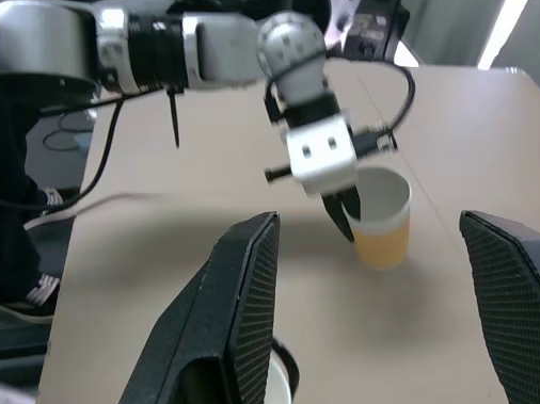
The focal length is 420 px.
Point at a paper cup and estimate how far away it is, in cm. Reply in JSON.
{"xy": [381, 229], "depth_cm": 38.3}
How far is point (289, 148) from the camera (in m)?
0.309
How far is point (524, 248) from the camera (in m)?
0.077
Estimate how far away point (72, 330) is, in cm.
34.1
